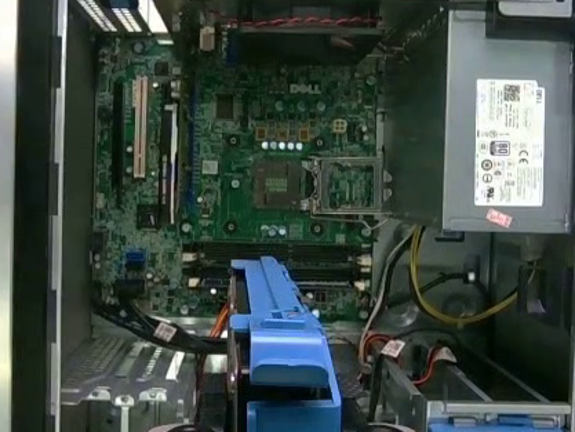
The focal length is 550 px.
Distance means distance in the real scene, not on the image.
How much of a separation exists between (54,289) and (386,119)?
0.306m

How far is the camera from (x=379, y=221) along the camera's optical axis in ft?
1.616

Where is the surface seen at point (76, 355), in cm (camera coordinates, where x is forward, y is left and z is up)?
(42.1, 16.6, -10.9)

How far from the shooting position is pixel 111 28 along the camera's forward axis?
43.3 cm

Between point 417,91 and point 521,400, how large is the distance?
21.8cm

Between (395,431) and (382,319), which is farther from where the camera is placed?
(382,319)

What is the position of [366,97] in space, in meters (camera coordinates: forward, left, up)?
(0.479, -0.068, 0.104)

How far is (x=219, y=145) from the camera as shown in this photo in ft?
1.549

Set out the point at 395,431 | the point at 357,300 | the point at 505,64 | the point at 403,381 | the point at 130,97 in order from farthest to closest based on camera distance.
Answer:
the point at 357,300 → the point at 130,97 → the point at 403,381 → the point at 505,64 → the point at 395,431

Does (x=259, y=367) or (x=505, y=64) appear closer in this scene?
(x=259, y=367)

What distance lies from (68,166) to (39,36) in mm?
89

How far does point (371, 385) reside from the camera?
1.415 ft

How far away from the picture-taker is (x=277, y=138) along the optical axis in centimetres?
46.9

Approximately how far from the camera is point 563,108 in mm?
347

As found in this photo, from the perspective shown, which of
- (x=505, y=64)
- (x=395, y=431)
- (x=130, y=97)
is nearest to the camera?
(x=395, y=431)

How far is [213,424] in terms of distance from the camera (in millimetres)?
128

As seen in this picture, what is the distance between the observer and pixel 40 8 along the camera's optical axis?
30.4cm

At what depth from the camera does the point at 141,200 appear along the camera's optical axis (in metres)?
0.469

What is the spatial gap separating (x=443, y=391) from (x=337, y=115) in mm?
235

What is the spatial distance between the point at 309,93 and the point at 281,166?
2.68 inches

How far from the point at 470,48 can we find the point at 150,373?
11.93 inches

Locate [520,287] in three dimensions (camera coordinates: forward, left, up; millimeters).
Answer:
(359, -146, -45)

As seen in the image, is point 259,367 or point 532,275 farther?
point 532,275
